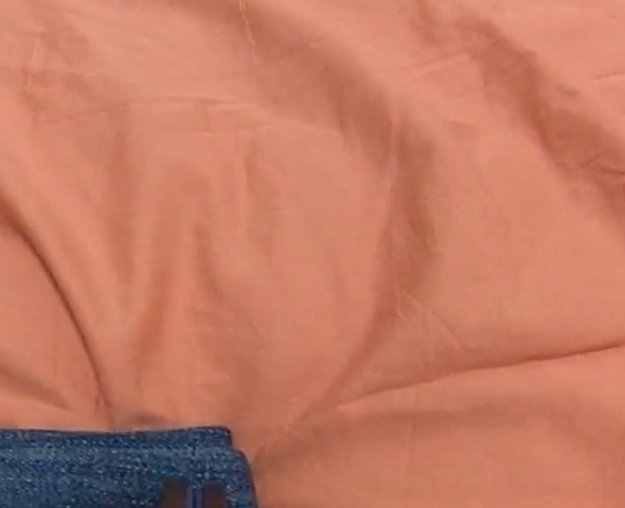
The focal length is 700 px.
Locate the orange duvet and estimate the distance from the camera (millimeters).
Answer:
(260,125), 203 millimeters

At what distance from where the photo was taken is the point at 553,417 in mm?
138

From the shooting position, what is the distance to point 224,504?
0.376 ft

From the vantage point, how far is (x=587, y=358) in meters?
0.147

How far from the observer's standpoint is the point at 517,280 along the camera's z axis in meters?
0.162

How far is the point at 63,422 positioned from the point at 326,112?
115mm

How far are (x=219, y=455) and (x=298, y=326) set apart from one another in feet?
0.124

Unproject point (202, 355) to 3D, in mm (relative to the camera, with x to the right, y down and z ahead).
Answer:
(-24, 22, 153)

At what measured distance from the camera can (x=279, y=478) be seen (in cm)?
13.3

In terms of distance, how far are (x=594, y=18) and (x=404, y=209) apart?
0.126 m

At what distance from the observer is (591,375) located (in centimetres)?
14.4

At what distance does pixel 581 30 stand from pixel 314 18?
94 millimetres

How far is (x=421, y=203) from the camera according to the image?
0.588 ft

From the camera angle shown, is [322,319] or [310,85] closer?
[322,319]

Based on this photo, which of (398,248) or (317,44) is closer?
(398,248)

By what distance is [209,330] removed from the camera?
157mm

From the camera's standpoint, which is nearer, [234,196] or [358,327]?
[358,327]

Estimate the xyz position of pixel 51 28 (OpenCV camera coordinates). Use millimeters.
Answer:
(-99, -91, 255)
